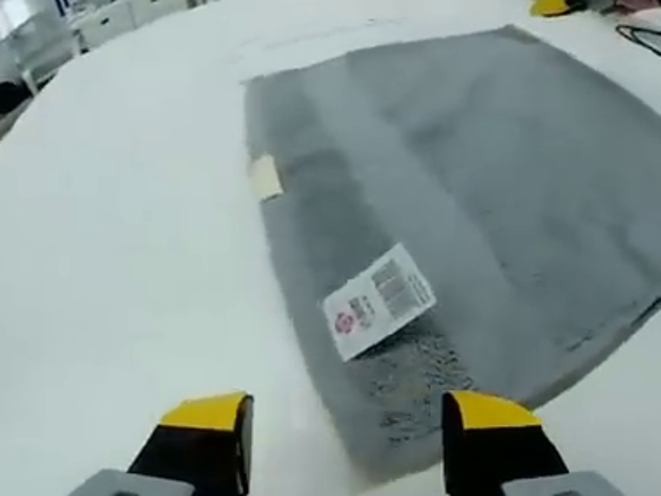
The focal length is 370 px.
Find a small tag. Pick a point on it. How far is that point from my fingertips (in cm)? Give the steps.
Where the fingertips would meet: at (357, 372), depth ≈ 12.4 cm
Small tag: at (387, 293), depth ≈ 16.4 cm
Ahead = object depth − fingertip depth = 16.4 − 12.4 = 4.0 cm
Right of the fingertips ≈ 1.3 cm
Down from the fingertips ≈ -2.2 cm
Total distance = √(ahead² + right² + down²) = √(4.0² + 1.3² + (-2.2)²) = 4.7 cm
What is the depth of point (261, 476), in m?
0.12
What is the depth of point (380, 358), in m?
0.15
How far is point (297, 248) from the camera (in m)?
0.20
